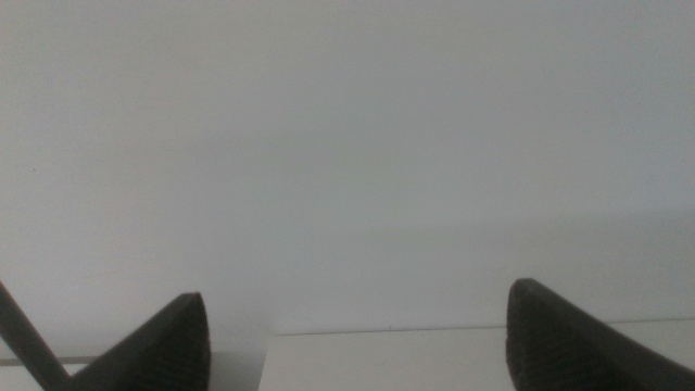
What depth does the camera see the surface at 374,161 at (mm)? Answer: Approx. 532 millimetres.
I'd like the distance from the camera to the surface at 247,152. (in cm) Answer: Approx. 53.4 centimetres.
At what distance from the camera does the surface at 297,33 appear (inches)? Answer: Approx. 18.2 inches.
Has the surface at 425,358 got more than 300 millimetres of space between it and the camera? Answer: Yes.
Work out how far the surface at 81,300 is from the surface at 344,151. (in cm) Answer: Approx. 42.8 centimetres.
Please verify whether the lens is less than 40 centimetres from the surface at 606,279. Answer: No.
